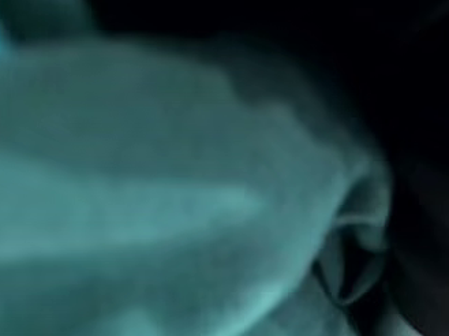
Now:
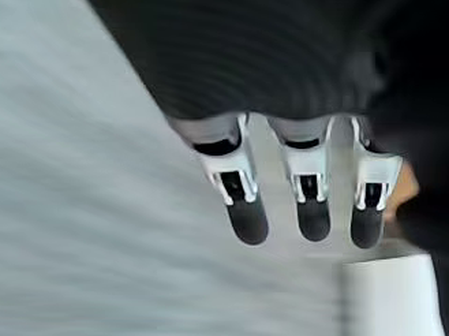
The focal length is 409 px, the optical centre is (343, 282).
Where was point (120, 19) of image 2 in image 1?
on the gripper
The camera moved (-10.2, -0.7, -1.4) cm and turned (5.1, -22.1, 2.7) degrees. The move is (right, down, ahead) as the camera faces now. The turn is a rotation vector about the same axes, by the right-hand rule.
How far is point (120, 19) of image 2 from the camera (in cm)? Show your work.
In image 1: it moves with the camera, so can't triangulate
Depth by eye ~ 8.1 cm
